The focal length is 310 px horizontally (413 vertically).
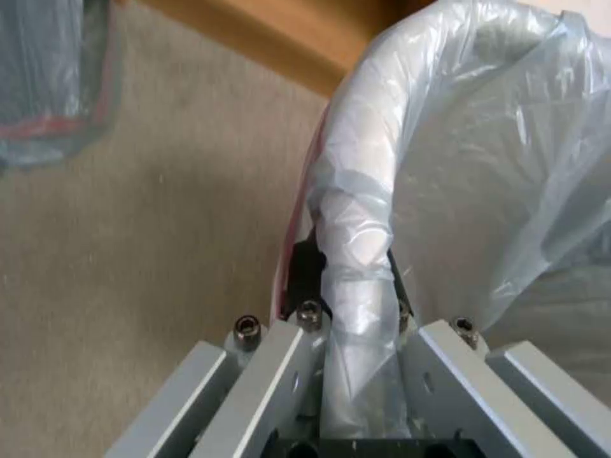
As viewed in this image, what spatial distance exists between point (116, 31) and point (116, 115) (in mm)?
71

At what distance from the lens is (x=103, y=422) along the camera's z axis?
29.1cm

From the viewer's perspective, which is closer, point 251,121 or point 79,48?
point 79,48

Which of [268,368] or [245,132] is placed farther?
[245,132]

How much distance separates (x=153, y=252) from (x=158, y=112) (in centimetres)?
12.9

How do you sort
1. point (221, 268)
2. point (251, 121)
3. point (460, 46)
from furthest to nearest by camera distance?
point (251, 121) > point (221, 268) > point (460, 46)

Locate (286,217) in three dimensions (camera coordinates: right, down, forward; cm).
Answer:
(-2.3, -1.3, 40.2)

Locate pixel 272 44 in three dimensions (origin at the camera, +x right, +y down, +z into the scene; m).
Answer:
(-0.041, -0.186, 0.412)

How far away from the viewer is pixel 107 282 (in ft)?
1.041

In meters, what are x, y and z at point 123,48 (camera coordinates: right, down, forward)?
(-0.213, -0.162, 0.365)

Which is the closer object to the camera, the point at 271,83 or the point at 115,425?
the point at 115,425

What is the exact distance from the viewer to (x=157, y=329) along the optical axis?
0.323 metres

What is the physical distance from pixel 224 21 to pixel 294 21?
9.0cm

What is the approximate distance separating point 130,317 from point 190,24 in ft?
0.931

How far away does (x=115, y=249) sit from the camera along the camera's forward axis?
326 millimetres

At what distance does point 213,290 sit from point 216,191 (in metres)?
0.090

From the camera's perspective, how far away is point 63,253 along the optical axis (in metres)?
0.310

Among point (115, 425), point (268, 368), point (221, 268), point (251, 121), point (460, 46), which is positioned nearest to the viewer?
point (268, 368)

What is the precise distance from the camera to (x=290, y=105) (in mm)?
437

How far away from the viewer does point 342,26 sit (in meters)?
0.417

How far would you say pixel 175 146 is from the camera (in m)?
0.370

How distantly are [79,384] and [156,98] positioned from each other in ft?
0.801

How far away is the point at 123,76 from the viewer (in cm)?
36.1
